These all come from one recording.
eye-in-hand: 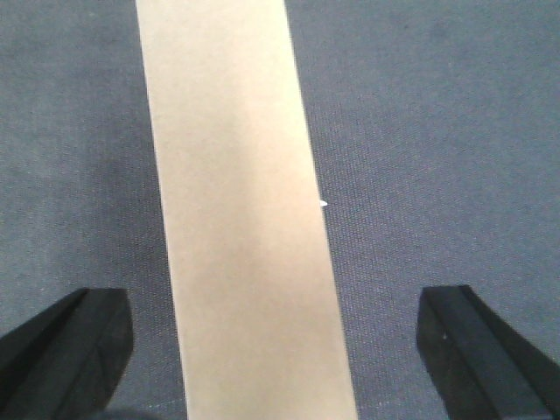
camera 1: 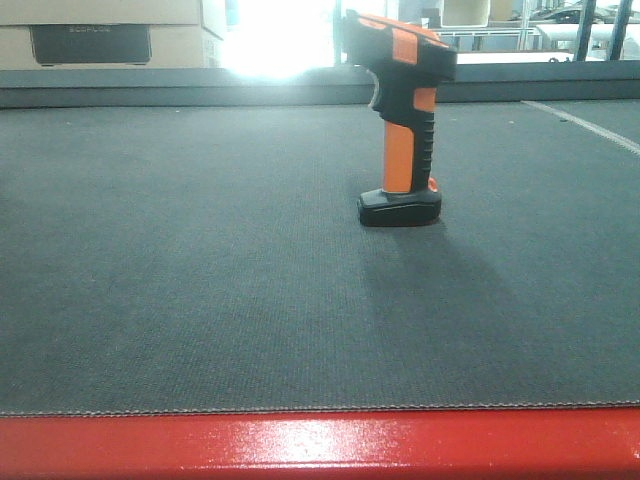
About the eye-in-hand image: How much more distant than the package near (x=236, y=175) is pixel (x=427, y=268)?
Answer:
roughly 135 millimetres
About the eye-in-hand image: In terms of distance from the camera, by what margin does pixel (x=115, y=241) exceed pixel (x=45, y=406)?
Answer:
roughly 213 millimetres
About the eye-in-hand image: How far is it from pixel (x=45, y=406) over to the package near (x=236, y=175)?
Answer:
roughly 92 millimetres
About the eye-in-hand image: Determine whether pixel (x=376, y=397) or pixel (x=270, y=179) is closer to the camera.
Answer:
pixel (x=270, y=179)
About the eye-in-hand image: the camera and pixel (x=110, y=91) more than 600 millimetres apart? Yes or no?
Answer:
no
